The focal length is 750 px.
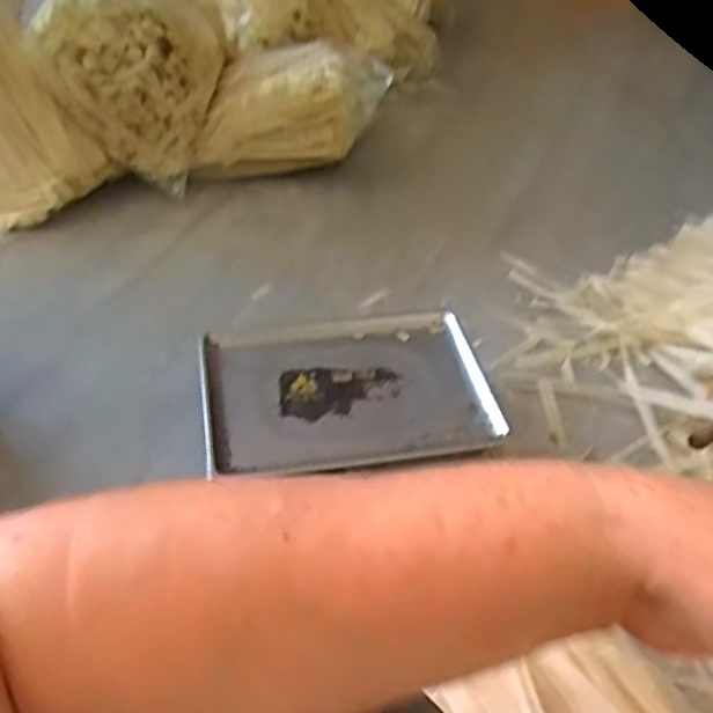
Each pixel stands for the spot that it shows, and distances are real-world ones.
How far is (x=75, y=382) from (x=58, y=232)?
0.387m

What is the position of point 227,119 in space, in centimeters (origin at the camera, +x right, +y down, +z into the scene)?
(-23.2, -42.5, 134.7)

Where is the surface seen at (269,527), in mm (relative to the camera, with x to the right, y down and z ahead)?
(-26, 52, 226)

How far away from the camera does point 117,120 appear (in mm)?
1342

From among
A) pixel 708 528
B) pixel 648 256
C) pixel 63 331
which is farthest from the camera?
pixel 648 256

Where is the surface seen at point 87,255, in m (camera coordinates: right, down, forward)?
(-0.447, -0.168, 1.246)

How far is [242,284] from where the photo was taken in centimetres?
121.2

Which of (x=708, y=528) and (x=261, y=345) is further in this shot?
(x=261, y=345)

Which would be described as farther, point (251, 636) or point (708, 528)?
point (251, 636)

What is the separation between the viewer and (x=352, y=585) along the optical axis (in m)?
0.214

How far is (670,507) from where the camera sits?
20.2 centimetres

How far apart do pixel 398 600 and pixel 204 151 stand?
1252 millimetres

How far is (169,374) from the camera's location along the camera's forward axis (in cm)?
103.8

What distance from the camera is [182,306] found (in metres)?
1.182

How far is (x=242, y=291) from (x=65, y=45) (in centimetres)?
46.9

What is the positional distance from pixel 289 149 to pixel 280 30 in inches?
13.06

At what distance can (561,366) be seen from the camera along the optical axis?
43.75 inches

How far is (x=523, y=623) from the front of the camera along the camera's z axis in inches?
8.57

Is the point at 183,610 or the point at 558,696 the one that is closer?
the point at 183,610

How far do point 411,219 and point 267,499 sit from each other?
3.926 ft

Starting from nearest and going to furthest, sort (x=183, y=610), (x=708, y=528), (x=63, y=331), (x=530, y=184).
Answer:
(x=708, y=528) < (x=183, y=610) < (x=63, y=331) < (x=530, y=184)

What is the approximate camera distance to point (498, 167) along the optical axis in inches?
59.69
